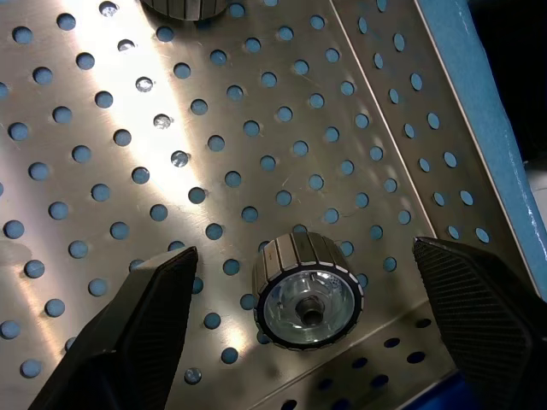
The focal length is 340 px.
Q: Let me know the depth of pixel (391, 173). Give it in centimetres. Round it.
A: Depth: 14 centimetres.
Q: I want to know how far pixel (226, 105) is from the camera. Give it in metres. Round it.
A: About 0.13 metres.
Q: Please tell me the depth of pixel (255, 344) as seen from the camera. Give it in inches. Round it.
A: Around 5 inches.
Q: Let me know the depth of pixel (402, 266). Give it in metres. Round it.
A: It's roughly 0.14 metres from the lens.
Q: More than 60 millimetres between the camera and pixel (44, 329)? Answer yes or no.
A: Yes
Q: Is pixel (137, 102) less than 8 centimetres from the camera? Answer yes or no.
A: No
